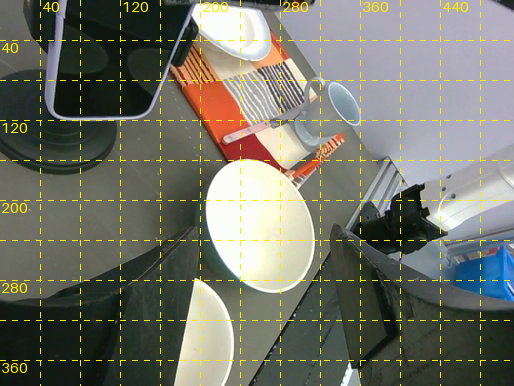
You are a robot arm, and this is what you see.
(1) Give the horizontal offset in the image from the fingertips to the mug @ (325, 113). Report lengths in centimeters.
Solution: 10.5 to the right
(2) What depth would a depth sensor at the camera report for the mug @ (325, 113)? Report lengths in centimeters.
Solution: 53.2
